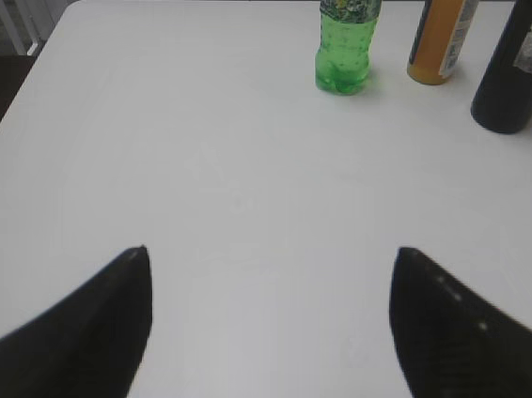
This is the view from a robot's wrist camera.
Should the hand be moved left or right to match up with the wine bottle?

right

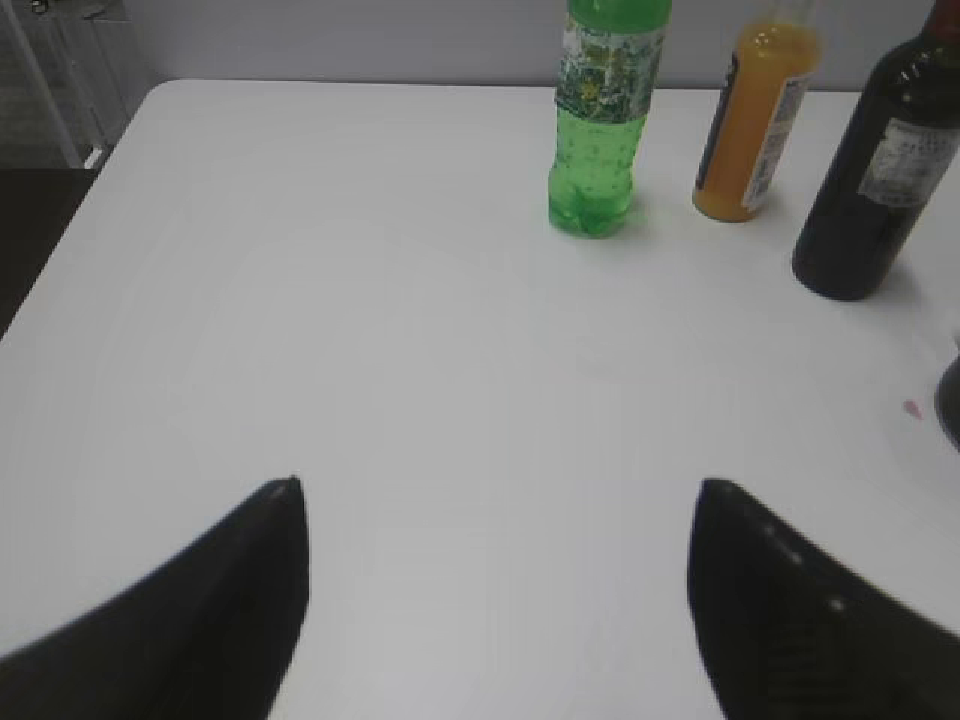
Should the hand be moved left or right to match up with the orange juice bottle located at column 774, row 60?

right

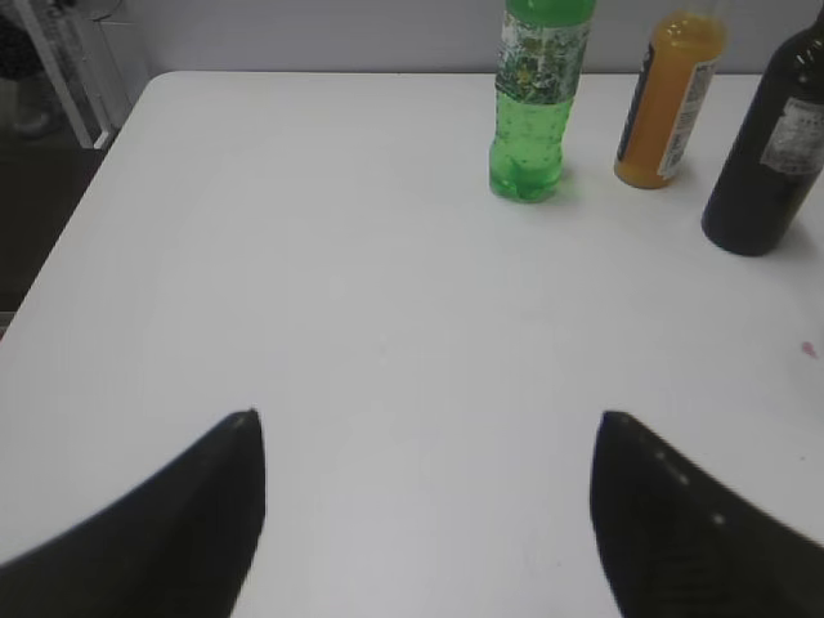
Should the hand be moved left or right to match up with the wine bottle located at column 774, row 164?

right

